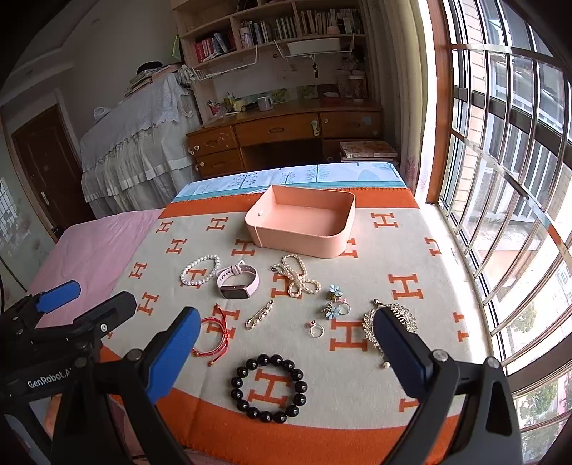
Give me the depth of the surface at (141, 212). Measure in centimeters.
90.1 cm
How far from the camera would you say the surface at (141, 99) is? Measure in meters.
1.083 m
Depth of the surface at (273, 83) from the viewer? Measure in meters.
1.303 m
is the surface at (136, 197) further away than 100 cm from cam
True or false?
True
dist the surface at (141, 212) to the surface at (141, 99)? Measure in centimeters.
101.2 cm
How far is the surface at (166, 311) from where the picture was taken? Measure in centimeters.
31.9 cm
